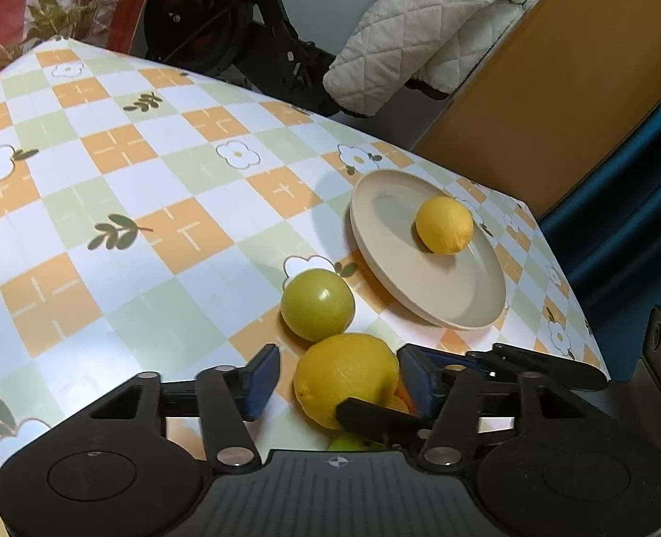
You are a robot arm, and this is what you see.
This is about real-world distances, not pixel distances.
<question>How much distance lies between the spot at pixel 463,25 and the spot at pixel 182,95, point to point?</question>
<answer>roughly 663 mm</answer>
<question>How far away does the spot at pixel 104,430 sit from the point where this was shot?</question>
<answer>roughly 60 mm</answer>
<question>Along the viewing direction, how far away is the spot at pixel 453,449?</question>
<answer>roughly 60 mm</answer>
<question>Which is the far one, the spot at pixel 141,45 or the spot at pixel 311,158?</question>
<answer>the spot at pixel 141,45</answer>
